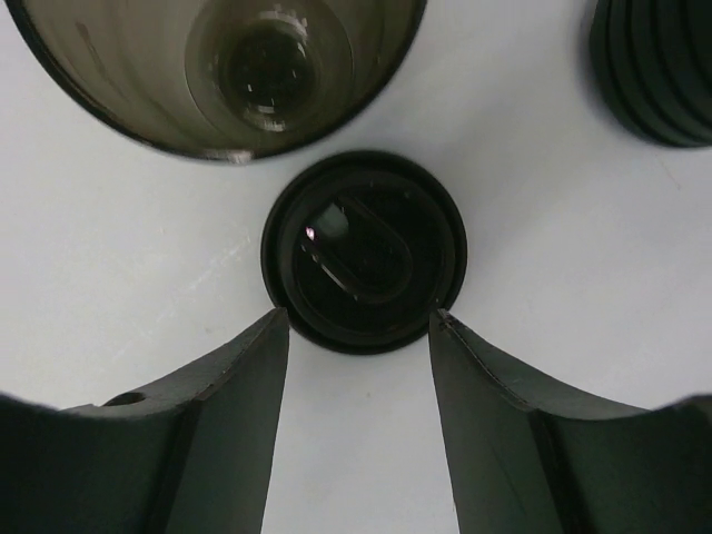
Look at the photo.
From the camera, how far is the spot at (x=533, y=243)? A rough figure will do. -> about 0.20 m
Say which is nearer to the lens: the spot at (x=98, y=73) or the spot at (x=553, y=323). -> the spot at (x=98, y=73)
Where along the depth axis is the spot at (x=609, y=158), counting from the camera? A rough figure will do. -> about 0.20 m
What's the camera depth reading for the spot at (x=57, y=239)? A rough figure will do. -> about 0.18 m
distance camera the spot at (x=234, y=231)
A rough figure will do. -> about 0.19 m
